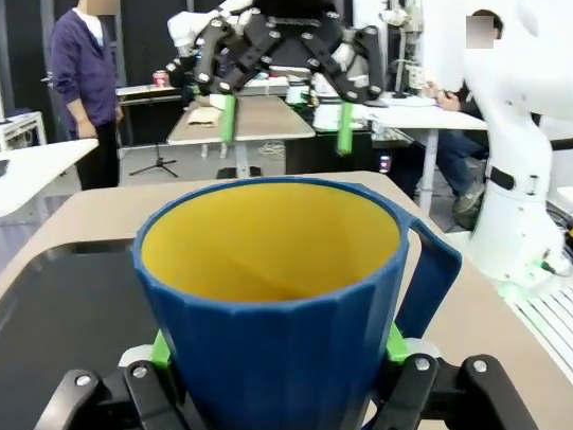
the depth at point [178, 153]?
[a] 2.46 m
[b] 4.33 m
[b]
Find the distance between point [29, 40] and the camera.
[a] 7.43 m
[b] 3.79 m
[b]
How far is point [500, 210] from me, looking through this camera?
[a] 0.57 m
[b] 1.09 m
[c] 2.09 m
[a]
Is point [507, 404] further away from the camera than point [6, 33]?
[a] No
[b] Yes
[a]
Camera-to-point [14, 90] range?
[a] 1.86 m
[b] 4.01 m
[b]
